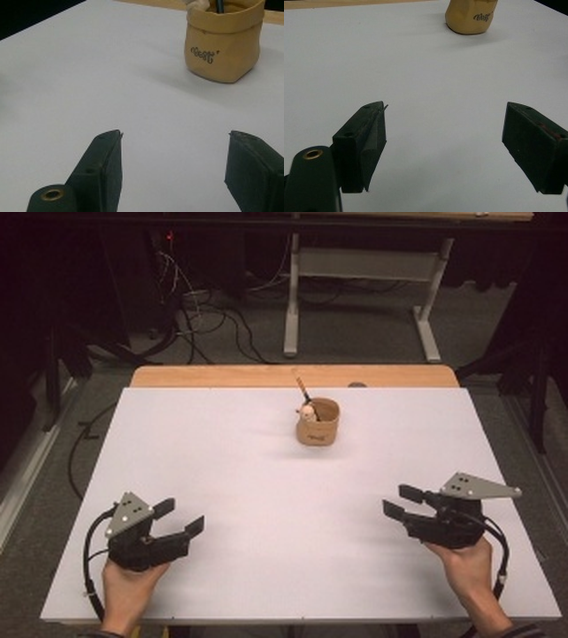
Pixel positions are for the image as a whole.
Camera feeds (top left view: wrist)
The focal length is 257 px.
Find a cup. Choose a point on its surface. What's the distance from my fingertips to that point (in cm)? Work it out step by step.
Where the fingertips would meet: pixel (173, 156), depth ≈ 11.2 cm
Cup: pixel (224, 41), depth ≈ 25.4 cm
Forward = object depth - fingertip depth = 25.4 - 11.2 = 14.2 cm
Right of the fingertips ≈ 6.2 cm
Down from the fingertips ≈ -10.5 cm
Distance = √(forward² + right² + down²) = √(14.2² + 6.2² + (-10.5)²) = 18.7 cm
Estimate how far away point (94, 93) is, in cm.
32.3
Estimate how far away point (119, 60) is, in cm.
37.3
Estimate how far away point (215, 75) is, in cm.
28.5
